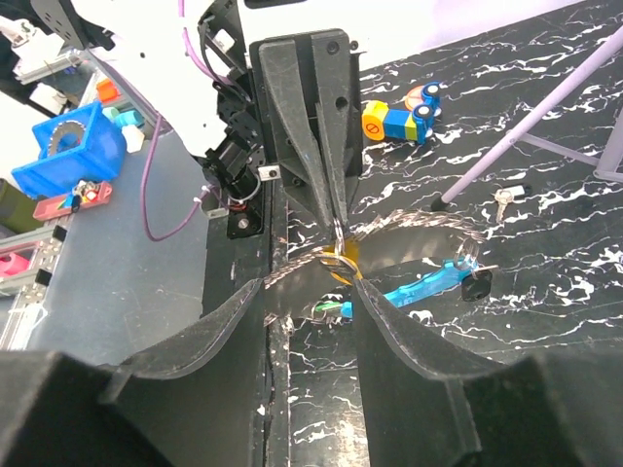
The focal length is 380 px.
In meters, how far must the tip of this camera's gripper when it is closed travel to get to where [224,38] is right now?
0.235

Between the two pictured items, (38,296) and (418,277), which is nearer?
(418,277)

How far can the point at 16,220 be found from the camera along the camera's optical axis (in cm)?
204.0

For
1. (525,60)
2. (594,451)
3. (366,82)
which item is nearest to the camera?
(594,451)

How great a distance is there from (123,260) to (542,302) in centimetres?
71.5

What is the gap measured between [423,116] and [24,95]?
68.94 inches

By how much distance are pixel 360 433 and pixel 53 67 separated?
1.456 m

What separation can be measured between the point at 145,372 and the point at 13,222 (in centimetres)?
251.5

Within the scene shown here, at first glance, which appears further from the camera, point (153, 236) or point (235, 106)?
point (153, 236)

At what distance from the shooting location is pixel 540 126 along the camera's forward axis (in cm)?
58.4

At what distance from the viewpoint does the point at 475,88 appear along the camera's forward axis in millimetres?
664

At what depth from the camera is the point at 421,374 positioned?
0.061m

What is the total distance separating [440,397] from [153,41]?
1.419ft

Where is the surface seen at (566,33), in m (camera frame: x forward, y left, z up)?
(0.658, -0.443, 0.356)

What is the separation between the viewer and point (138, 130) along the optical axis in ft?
3.066

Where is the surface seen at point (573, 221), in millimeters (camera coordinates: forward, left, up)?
(499, -346, 21)

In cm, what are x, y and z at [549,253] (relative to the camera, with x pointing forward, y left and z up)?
(48.9, -30.7, -2.1)

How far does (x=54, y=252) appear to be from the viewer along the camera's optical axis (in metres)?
0.833

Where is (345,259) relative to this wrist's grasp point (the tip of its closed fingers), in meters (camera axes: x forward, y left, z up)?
(0.069, -0.020, 0.007)

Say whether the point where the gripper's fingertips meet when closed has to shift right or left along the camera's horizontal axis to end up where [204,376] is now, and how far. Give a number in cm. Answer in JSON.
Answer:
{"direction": "left", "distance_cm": 1.8}

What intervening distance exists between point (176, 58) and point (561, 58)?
62.0cm

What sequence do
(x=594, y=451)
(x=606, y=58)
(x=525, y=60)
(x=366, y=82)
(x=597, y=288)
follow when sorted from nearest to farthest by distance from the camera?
(x=594, y=451) < (x=606, y=58) < (x=597, y=288) < (x=525, y=60) < (x=366, y=82)

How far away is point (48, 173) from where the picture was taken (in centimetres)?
85.6

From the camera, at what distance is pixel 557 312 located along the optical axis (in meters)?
0.452

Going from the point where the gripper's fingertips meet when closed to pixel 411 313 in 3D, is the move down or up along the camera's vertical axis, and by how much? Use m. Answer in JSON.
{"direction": "down", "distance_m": 0.082}

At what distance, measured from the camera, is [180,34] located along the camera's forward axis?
0.375 metres

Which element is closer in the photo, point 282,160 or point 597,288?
point 282,160
